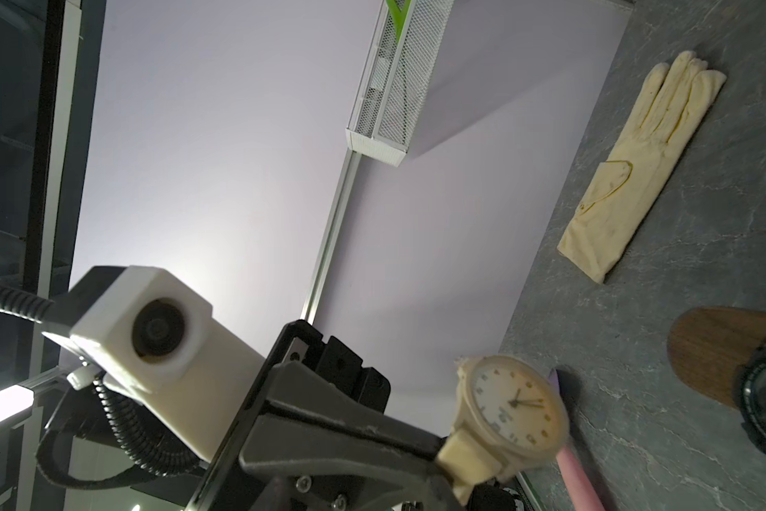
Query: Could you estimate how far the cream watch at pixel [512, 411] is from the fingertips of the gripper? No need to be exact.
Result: It's 5 cm.
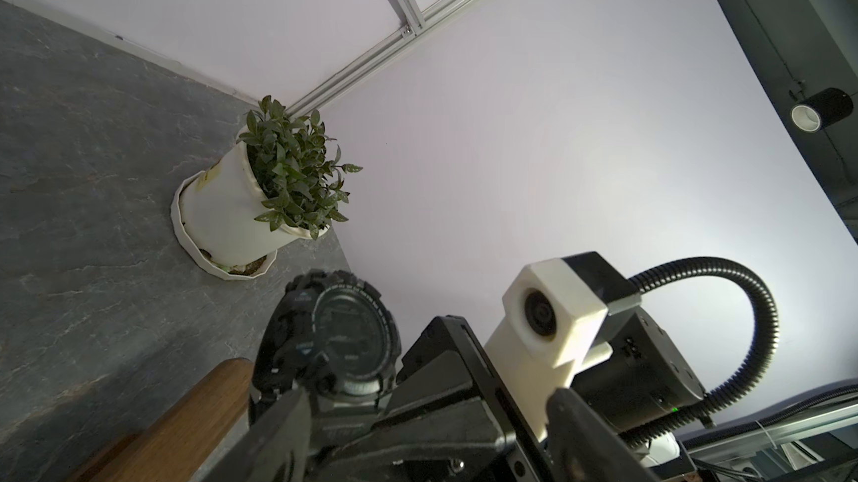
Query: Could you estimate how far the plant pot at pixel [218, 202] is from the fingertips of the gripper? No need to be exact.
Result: It's 41 cm.
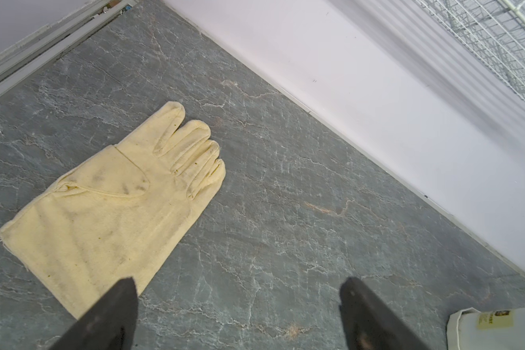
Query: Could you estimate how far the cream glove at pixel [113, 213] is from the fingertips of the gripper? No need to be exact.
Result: It's 23 cm.
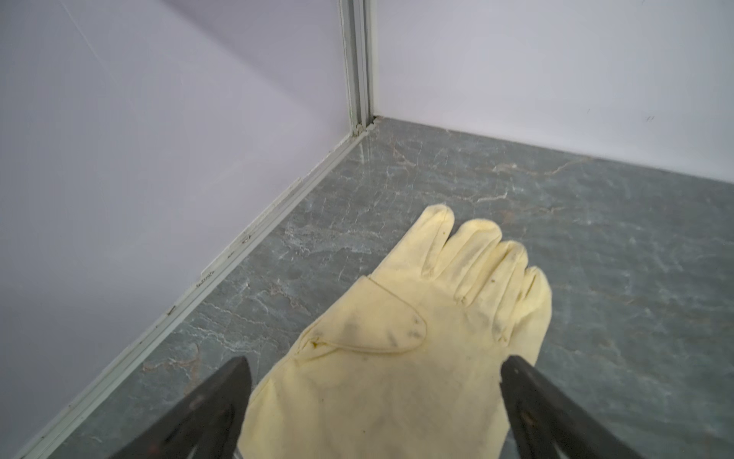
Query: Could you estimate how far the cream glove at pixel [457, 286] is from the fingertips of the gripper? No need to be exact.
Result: It's 14 cm.
